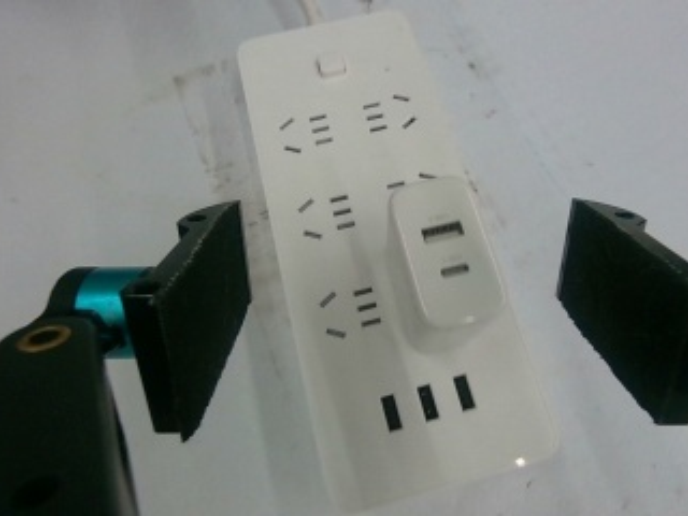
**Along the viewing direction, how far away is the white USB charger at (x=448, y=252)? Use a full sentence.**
Along the camera's viewing axis, the white USB charger at (x=448, y=252) is 13.6cm out.

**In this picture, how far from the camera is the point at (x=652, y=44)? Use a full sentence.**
The depth at the point at (x=652, y=44) is 25.0cm.

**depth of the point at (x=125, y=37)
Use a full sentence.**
The point at (x=125, y=37) lies at roughly 27.5cm from the camera.

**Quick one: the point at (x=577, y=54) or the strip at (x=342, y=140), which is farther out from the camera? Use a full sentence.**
Out of the strip at (x=342, y=140) and the point at (x=577, y=54), the one further from the camera is the point at (x=577, y=54).

